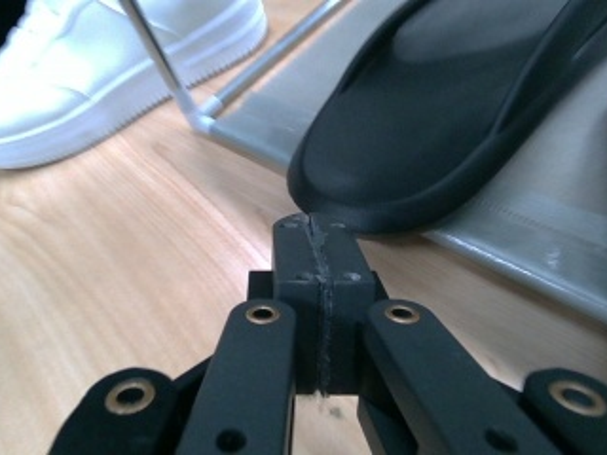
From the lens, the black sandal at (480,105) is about 184 mm away.
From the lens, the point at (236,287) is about 204 mm away.
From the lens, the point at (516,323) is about 163 mm away.
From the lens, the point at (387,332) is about 66 mm away.
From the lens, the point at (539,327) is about 161 mm away.
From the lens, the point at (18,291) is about 243 mm away.
